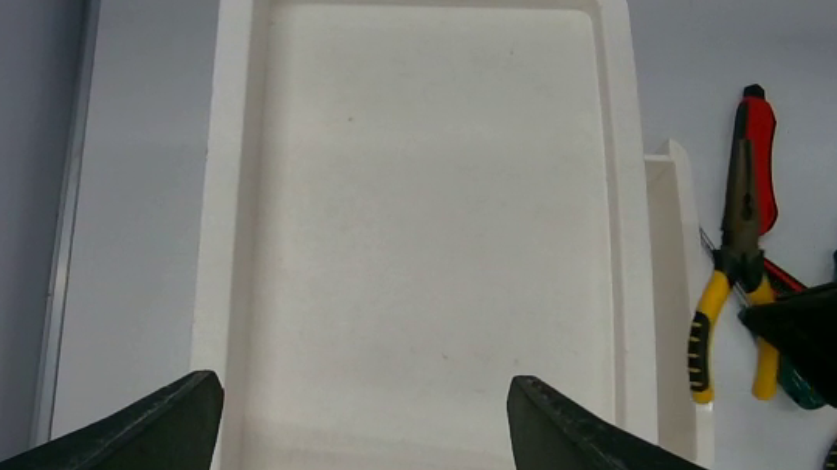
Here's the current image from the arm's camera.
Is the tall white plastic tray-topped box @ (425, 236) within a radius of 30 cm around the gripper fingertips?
yes

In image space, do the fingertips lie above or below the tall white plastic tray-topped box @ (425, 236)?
below

